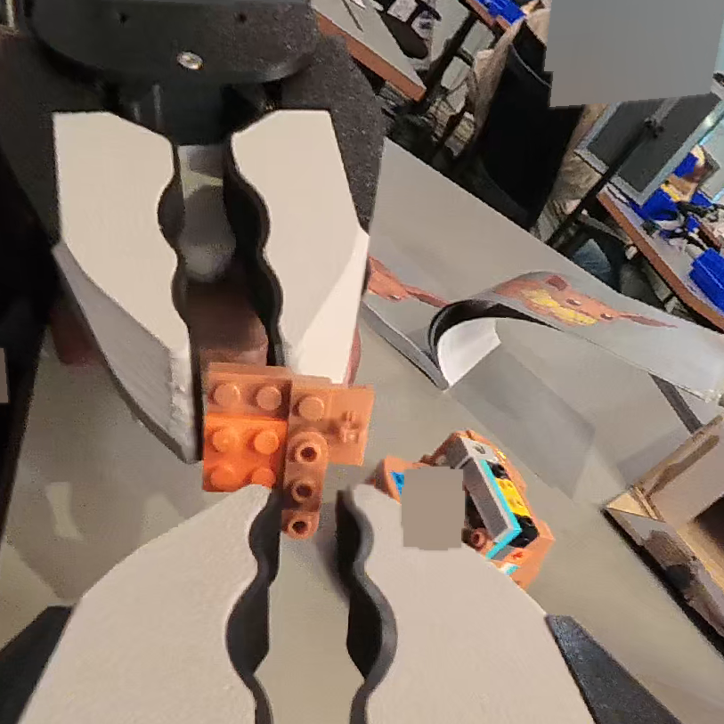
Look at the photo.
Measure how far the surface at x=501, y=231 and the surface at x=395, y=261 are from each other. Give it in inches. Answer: 12 inches
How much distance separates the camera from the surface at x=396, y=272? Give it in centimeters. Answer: 53 centimeters
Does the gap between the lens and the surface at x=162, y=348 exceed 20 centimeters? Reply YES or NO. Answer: NO
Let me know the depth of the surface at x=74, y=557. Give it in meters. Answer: 0.19 meters
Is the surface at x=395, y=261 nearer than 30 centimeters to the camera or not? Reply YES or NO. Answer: NO
